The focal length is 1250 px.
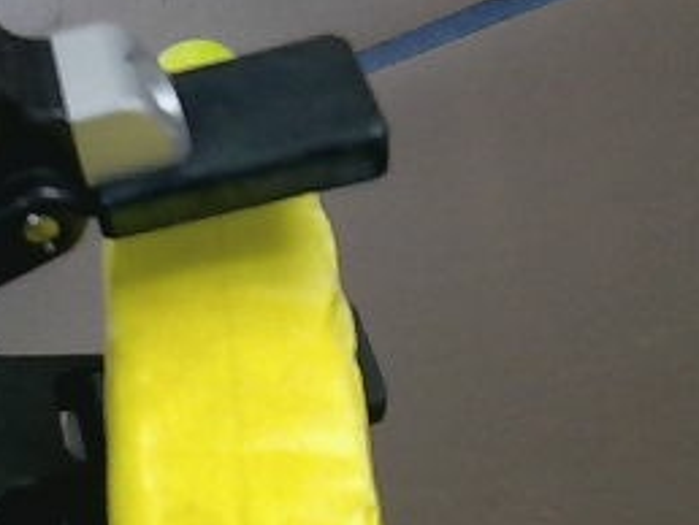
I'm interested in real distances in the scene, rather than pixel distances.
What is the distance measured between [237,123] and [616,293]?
0.256m

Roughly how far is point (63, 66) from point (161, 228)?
0.076ft

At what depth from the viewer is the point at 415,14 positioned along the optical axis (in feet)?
1.503

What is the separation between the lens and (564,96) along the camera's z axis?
0.417m

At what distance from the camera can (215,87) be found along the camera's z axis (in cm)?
16.0

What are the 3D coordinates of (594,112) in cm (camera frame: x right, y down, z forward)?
(7.5, -4.6, 40.9)

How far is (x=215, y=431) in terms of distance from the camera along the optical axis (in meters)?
0.144

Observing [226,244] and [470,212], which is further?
[470,212]

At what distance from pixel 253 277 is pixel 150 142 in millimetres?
21

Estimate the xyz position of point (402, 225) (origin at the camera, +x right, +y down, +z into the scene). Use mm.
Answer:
(18, -13, 444)

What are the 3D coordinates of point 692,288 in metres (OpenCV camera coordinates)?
(0.097, 0.008, 0.380)

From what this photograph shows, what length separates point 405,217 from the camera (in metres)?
0.444

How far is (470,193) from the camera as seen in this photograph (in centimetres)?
43.0

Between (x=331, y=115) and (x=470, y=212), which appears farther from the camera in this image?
(x=470, y=212)

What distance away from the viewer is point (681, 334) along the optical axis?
37.9 centimetres

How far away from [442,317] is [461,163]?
0.173 feet

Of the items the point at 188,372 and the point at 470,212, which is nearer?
the point at 188,372

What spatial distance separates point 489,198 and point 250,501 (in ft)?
0.971

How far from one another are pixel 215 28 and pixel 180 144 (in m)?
0.376

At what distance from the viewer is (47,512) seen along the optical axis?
7.99 inches

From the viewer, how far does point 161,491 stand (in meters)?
0.139
